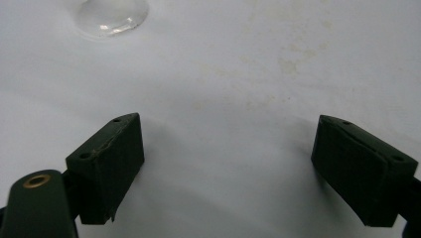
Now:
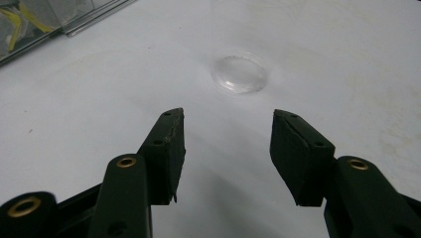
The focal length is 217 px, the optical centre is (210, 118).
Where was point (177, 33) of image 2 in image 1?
out of view
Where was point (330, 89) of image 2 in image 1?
[225, 11]
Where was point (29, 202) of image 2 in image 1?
on the gripper
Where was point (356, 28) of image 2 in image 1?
out of view
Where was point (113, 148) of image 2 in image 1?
out of view
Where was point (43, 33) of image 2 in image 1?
out of view
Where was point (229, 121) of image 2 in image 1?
[94, 72]
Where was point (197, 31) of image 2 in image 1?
out of view
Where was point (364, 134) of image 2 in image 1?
[262, 55]
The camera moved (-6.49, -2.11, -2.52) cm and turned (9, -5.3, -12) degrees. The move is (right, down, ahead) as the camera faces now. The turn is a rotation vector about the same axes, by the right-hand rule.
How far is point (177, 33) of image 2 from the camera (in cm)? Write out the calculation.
In image 1: out of view, so can't triangulate
Depth ≈ 21.9 cm
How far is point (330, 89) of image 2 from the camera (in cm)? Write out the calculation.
In image 1: (225, 11)
Lens distortion: small
With the camera's turn undone = (225, 11) rotated by (-9, 5.3, 12) degrees = (261, 56)
Parallax in x = 261 − 330 = -69 px
Pixels from centre = 261 − 210 = 51 px
Depth = (focal length × move right − pixels from centre × move ahead) ÷ parallax = (217 × (-6.49) − 51 × (-2.52)) ÷ (-69) = (-1408.33 − (-128.52)) ÷ (-69) = -1279.81 ÷ (-69) = 18.5 cm
